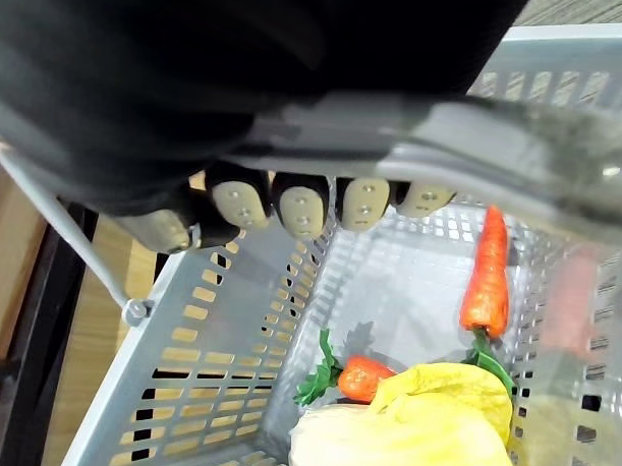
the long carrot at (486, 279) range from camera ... 12 inches
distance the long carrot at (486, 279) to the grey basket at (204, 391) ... 11 inches
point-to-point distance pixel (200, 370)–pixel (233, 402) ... 3 inches
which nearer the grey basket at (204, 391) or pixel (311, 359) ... the grey basket at (204, 391)
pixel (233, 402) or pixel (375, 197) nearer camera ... pixel (375, 197)
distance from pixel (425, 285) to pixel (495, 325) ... 3 inches
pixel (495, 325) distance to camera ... 11 inches
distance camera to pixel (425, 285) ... 13 inches
